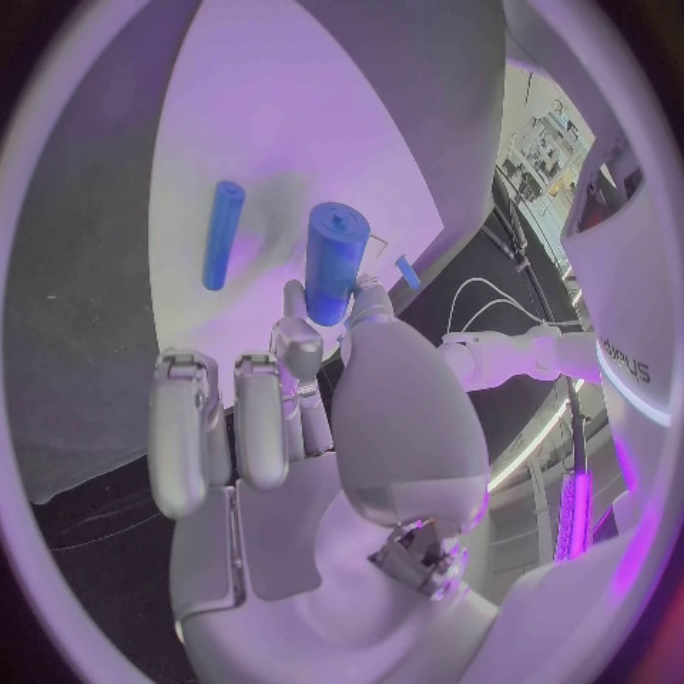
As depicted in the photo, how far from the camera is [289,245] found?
0.444ft

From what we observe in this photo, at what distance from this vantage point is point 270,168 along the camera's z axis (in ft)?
0.272

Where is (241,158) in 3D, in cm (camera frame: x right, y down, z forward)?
(-4.5, -7.0, 7.0)

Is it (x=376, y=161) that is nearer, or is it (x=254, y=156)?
(x=254, y=156)

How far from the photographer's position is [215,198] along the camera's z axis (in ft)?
0.226

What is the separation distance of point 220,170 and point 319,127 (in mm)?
55

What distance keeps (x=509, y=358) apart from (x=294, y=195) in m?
0.533

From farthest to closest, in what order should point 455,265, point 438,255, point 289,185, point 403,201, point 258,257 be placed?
point 455,265
point 438,255
point 403,201
point 258,257
point 289,185

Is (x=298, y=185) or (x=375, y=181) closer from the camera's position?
(x=298, y=185)

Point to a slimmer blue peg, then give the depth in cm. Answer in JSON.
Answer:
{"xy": [220, 232], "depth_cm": 7.6}

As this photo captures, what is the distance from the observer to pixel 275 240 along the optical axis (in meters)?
0.123

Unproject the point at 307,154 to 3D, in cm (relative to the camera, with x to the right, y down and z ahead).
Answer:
(-1.6, -8.4, 8.8)

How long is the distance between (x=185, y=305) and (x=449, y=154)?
0.915 ft

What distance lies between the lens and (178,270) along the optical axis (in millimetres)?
88

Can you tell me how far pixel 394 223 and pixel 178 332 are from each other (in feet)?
0.741

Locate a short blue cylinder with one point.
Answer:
[337, 261]

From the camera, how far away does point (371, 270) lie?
24.2cm

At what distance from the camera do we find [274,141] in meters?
0.073

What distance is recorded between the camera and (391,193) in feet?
0.509
